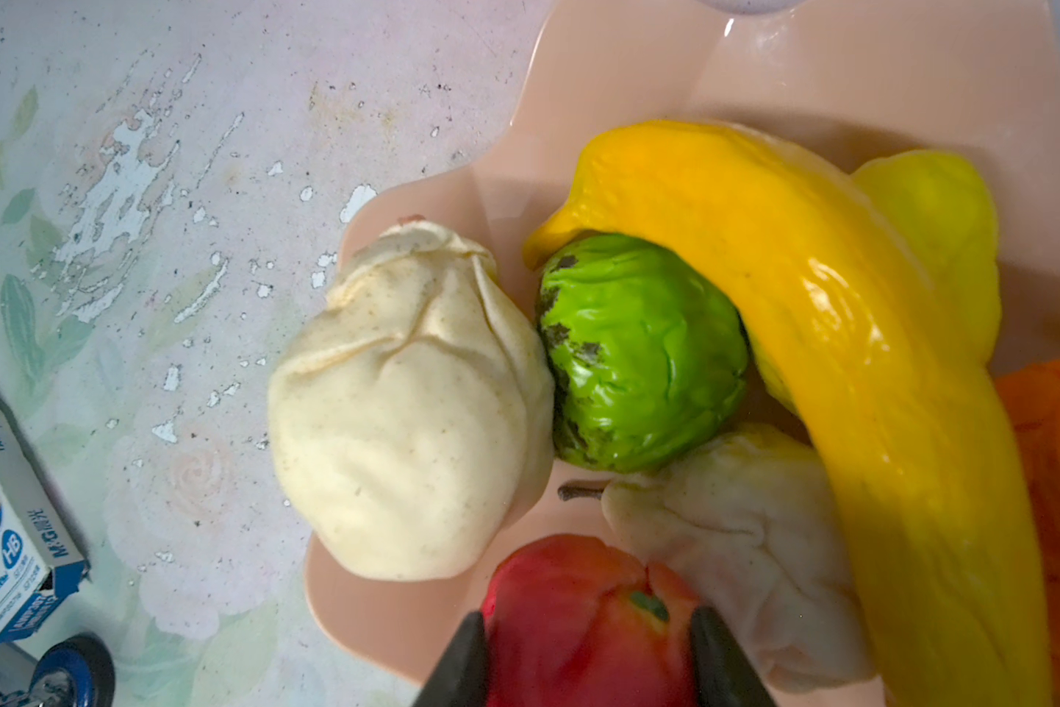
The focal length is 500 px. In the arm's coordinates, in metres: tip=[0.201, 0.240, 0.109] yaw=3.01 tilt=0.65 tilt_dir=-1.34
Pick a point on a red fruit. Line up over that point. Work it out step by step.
Red fruit: at (585, 693)
Spot straight below the gripper: (578, 634)
Offset right in the image ≈ 0.006 m
Offset up in the image ≈ 0.000 m
Image right, in the arm's axes = (cos(yaw), sin(yaw)) = (cos(3.01), sin(3.01)) = (-0.991, 0.131)
Image up, in the arm's axes = (-sin(yaw), cos(yaw)) = (-0.131, -0.991)
Move = offset right · image right + offset up · image up = 0.006 · (-0.991, 0.131) + 0.000 · (-0.131, -0.991) = (-0.006, 0.001) m
Target = tip + move = (0.201, 0.240) + (-0.006, 0.001) = (0.195, 0.241) m
Distance to move = √((-0.006)² + 0.001²) = 0.006 m
Lined up to begin with (within 0.02 m)? 0.006 < 0.02, so yes
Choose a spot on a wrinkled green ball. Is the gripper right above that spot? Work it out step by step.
Wrinkled green ball: at (636, 354)
Spot straight below the gripper: (578, 634)
Offset right in the image ≈ 0.009 m
Offset up in the image ≈ 0.053 m
Image right, in the arm's axes = (cos(yaw), sin(yaw)) = (cos(3.01), sin(3.01)) = (-0.991, 0.131)
Image up, in the arm's axes = (-sin(yaw), cos(yaw)) = (-0.131, -0.991)
Move = offset right · image right + offset up · image up = 0.009 · (-0.991, 0.131) + 0.053 · (-0.131, -0.991) = (-0.016, -0.051) m
Target = tip + move = (0.201, 0.240) + (-0.016, -0.051) = (0.185, 0.189) m
Distance to move = √((-0.016)² + (-0.051)²) = 0.053 m
Lined up (within 0.02 m)? 0.053 ≥ 0.02, so no
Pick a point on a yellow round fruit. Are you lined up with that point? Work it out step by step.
Yellow round fruit: at (938, 233)
Spot straight below the gripper: (578, 634)
Offset right in the image ≈ 0.076 m
Offset up in the image ≈ 0.076 m
Image right, in the arm's axes = (cos(yaw), sin(yaw)) = (cos(3.01), sin(3.01)) = (-0.991, 0.131)
Image up, in the arm's axes = (-sin(yaw), cos(yaw)) = (-0.131, -0.991)
Move = offset right · image right + offset up · image up = 0.076 · (-0.991, 0.131) + 0.076 · (-0.131, -0.991) = (-0.085, -0.065) m
Target = tip + move = (0.201, 0.240) + (-0.085, -0.065) = (0.116, 0.175) m
Distance to move = √((-0.085)² + (-0.065)²) = 0.107 m
Lined up (within 0.02 m)? 0.107 ≥ 0.02, so no
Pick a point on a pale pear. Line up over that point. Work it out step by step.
Pale pear: at (747, 531)
Spot straight below the gripper: (578, 634)
Offset right in the image ≈ 0.034 m
Offset up in the image ≈ 0.013 m
Image right, in the arm's axes = (cos(yaw), sin(yaw)) = (cos(3.01), sin(3.01)) = (-0.991, 0.131)
Image up, in the arm's axes = (-sin(yaw), cos(yaw)) = (-0.131, -0.991)
Move = offset right · image right + offset up · image up = 0.034 · (-0.991, 0.131) + 0.013 · (-0.131, -0.991) = (-0.035, -0.008) m
Target = tip + move = (0.201, 0.240) + (-0.035, -0.008) = (0.166, 0.232) m
Distance to move = √((-0.035)² + (-0.008)²) = 0.036 m
Lined up to begin with (within 0.02 m)? 0.036 ≥ 0.02, so no
